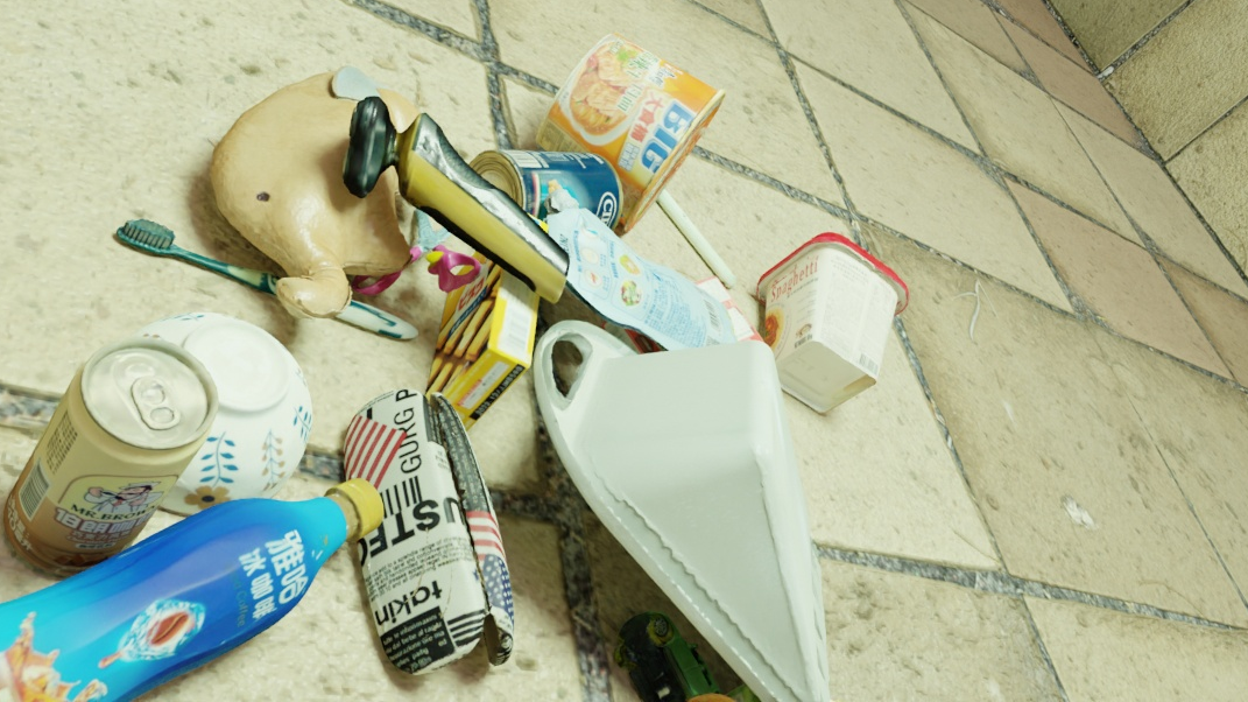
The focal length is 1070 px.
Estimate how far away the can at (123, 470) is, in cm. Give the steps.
Edge pixels: (174, 346), (45, 571)
Actual size parallel to the image plane: about 11.4 cm
Size in the image = sqrt((174 - 45)^2 + (571 - 346)^2) = 259 px
Depth = focal length * actual size / size in the image = 1070 * 11.4 / 259 = 47.1 cm
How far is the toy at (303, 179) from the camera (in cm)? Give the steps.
Edge pixels: (244, 112), (349, 302)
Actual size parallel to the image plane: about 13.9 cm
Size in the image = sqrt((349 - 244)^2 + (302 - 112)^2) = 217 px
Depth = focal length * actual size / size in the image = 1070 * 13.9 / 217 = 68.5 cm
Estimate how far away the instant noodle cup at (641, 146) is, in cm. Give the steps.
Edge pixels: (716, 88), (618, 234)
Actual size parallel to the image plane: about 15.3 cm
Size in the image = sqrt((716 - 618)^2 + (234 - 88)^2) = 176 px
Depth = focal length * actual size / size in the image = 1070 * 15.3 / 176 = 93.0 cm
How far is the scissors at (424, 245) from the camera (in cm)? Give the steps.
Edge pixels: (355, 292), (431, 217)
Actual size parallel to the image plane: about 7.3 cm
Size in the image = sqrt((431 - 355)^2 + (292 - 217)^2) = 107 px
Depth = focal length * actual size / size in the image = 1070 * 7.3 / 107 = 73.0 cm
